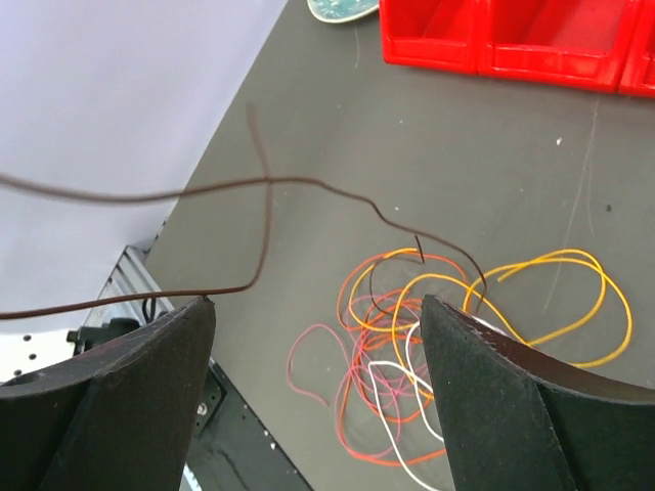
Input: Which of these is closer to the viewer: the spot at 121,92 or the spot at 92,462?
Output: spot at 92,462
Input: Say the depth of the spot at 20,303. (in mm) Just the number.
Output: 678
Input: Depth estimate for the spot at 26,296, please. (in mm) Just the number.
Output: 679
Input: Has the spot at 548,83 got more than 700 millimeters of space between it and the camera?
Output: no
